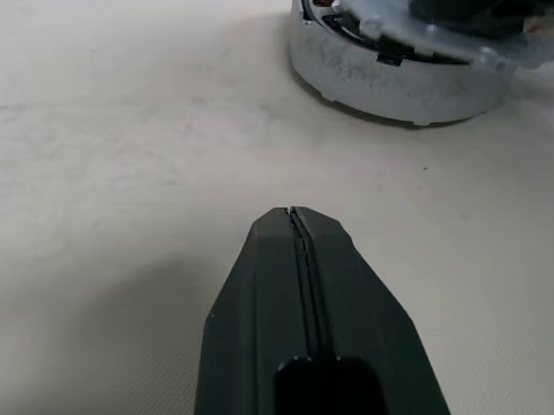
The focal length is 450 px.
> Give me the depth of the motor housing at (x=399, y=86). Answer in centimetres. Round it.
16cm
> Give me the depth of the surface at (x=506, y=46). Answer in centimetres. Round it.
15cm
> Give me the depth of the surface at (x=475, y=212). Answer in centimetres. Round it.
15cm
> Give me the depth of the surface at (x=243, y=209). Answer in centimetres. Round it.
14cm
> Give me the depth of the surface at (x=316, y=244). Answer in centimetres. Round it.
7cm
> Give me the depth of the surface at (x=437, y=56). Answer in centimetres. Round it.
15cm
